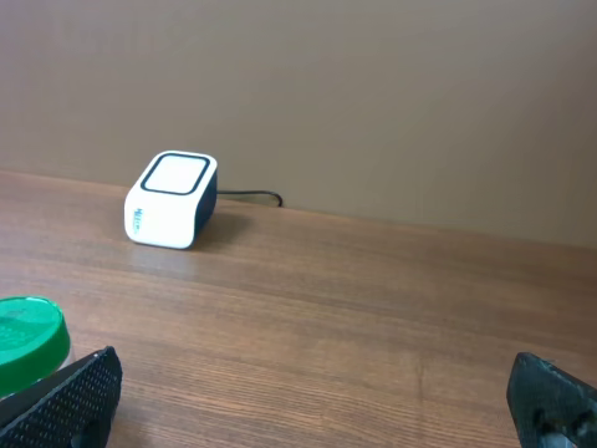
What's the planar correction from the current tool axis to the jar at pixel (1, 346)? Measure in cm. 17.6 left, 8.5 down
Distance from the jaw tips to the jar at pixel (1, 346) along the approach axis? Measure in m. 0.101
